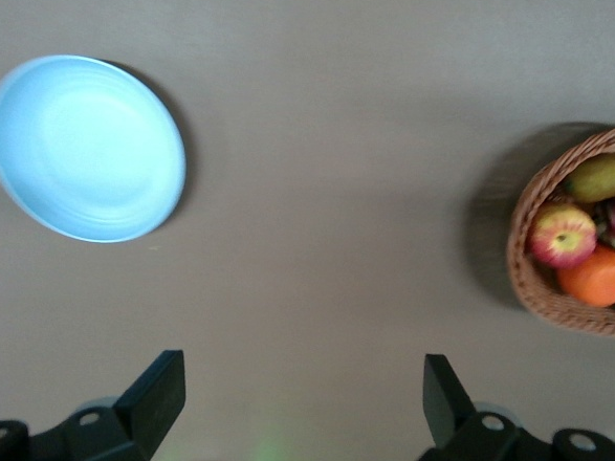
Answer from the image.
Q: The apple near (563, 232): left or right of the hand? Tell me briefly.
A: Right, that's it.
Q: On the wrist camera, does the arm need to shift up or down to be pointed dead at the apple near (563, 232)? Tell me briefly.
A: Up, in the image.
Q: How far across, left or right, is the light blue plate near (88, 151) from the jaws in cm? Tell me briefly.
A: Just about 25.6cm left.
Q: remaining fingertip advance to the apple near (563, 232) in cm? Tell me briefly.
A: Close to 26.6cm.
Q: How far forward is the light blue plate near (88, 151), measured from the fingertips along where the gripper points in cm? Tell me briefly.
A: 29.0cm along the approach axis.
